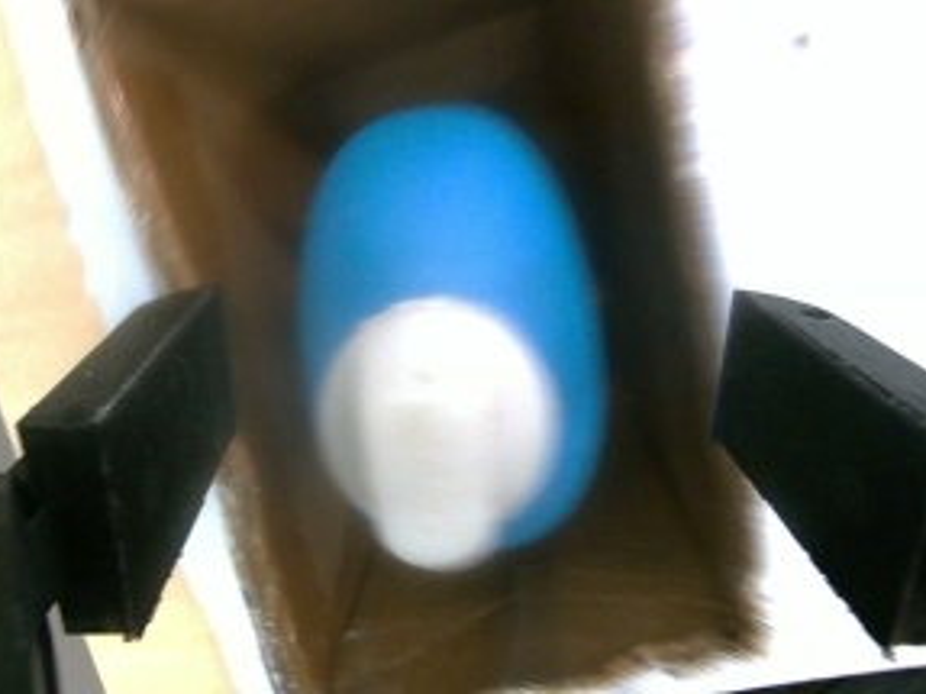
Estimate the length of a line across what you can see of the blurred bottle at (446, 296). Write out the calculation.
True size ≈ 8.8 cm
Endpoints: (413, 107), (492, 555)
Size in the image = √((492 − 413)² + (555 − 107)²) = 455 px
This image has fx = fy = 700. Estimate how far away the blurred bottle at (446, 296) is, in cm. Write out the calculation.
Distance = focal length × true size ÷ size in the image = 700 × 8.8 ÷ 455 = 13.5 cm
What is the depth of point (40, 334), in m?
0.34
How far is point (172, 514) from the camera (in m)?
0.08
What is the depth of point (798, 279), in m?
0.27
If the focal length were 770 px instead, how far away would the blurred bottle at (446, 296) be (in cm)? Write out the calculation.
Distance = focal length × true size ÷ size in the image = 770 × 8.8 ÷ 455 = 14.9 cm
